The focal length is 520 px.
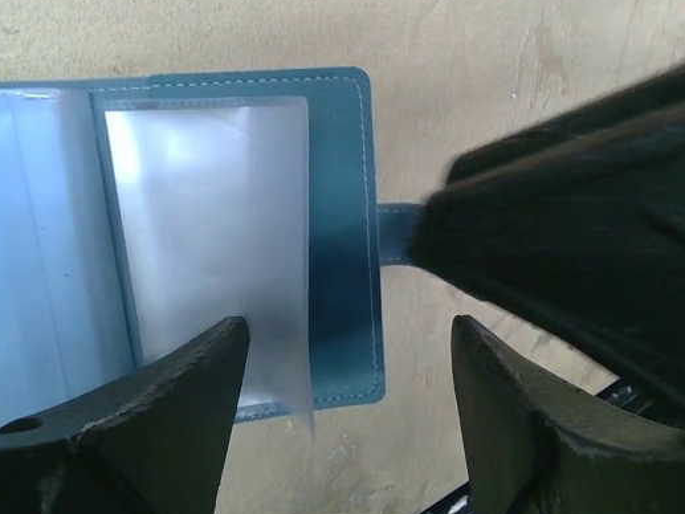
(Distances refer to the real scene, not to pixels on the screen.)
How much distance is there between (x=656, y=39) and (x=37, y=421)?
30.8 cm

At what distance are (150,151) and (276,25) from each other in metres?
0.059

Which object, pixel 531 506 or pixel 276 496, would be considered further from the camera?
pixel 276 496

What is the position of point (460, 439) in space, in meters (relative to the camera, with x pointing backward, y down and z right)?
(-0.243, 0.086, 0.056)

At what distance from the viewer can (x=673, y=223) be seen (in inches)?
2.52

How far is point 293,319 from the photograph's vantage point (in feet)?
0.509

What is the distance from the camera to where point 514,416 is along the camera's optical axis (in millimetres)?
84

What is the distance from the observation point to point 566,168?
0.067m

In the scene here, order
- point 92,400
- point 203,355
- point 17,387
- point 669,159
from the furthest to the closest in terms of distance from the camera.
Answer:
point 17,387 → point 203,355 → point 92,400 → point 669,159

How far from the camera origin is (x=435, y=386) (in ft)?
0.746

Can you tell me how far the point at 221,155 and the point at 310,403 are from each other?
0.079m

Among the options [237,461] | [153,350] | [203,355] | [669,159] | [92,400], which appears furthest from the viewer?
[237,461]

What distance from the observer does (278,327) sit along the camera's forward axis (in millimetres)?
155

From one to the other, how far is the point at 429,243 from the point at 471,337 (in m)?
0.049

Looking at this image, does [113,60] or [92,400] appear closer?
[92,400]

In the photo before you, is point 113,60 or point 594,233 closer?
point 594,233

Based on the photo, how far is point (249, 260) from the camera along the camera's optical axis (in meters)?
0.149

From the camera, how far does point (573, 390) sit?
0.089 metres

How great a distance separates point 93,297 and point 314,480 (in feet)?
0.382

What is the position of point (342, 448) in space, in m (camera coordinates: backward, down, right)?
(-0.210, 0.077, 0.000)

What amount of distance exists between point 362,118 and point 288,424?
11.6cm

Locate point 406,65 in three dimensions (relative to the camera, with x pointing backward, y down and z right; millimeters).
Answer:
(-187, -71, 24)

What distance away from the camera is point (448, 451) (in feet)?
0.789
